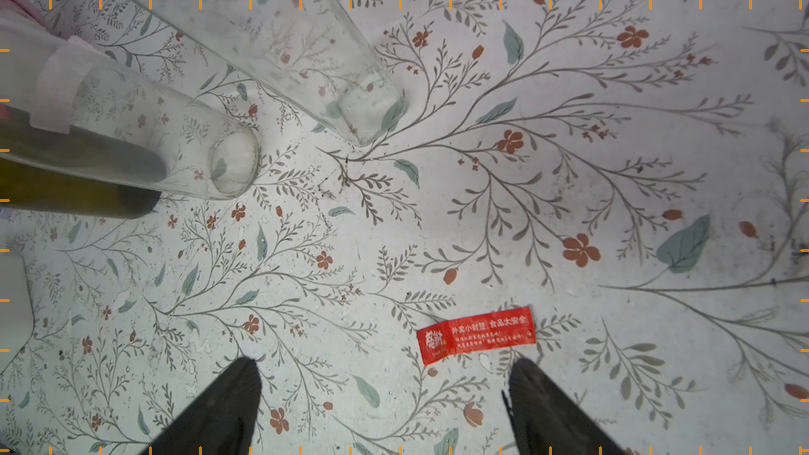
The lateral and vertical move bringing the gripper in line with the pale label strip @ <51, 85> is 18.3 cm left and 6.0 cm up.
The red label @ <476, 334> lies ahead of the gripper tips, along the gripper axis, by 8.9 cm.
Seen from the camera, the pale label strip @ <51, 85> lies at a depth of 17.4 cm.
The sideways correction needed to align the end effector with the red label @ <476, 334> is 6.0 cm right.
